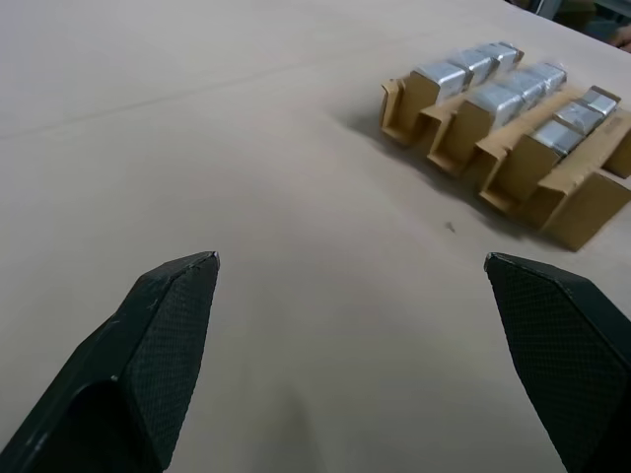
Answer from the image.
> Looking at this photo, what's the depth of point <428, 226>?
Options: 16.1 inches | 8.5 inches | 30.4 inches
8.5 inches
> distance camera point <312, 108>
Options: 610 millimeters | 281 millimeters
281 millimeters
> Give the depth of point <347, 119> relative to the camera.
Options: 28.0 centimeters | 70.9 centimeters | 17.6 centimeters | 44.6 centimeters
28.0 centimeters
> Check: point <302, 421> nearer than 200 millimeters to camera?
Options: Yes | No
Yes
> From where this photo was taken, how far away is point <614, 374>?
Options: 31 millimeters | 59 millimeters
59 millimeters
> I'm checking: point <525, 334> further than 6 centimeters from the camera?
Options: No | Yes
Yes
